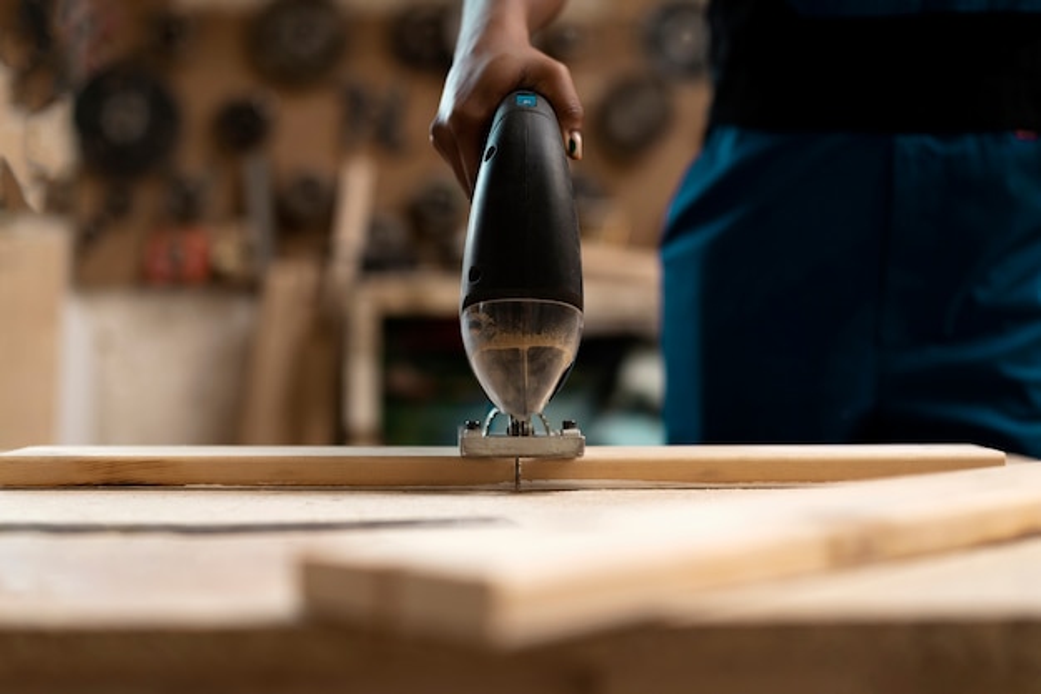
The power tool seen at (522, 285) or point (870, 350): which one is farther away from the camera?
A) the power tool seen at (522, 285)
B) point (870, 350)
Answer: B
What distance separates the metal base plate from the camera?
A) 0.33 m
B) 1.90 m
C) 0.59 m
D) 1.06 m
Answer: D
Of the black tool body and point (752, 368), is the latter farther from the camera?
A) Yes
B) No
Answer: A
Estimate depth: point (978, 67).
A) 4.00 m
B) 2.27 m
C) 1.29 m
Answer: C
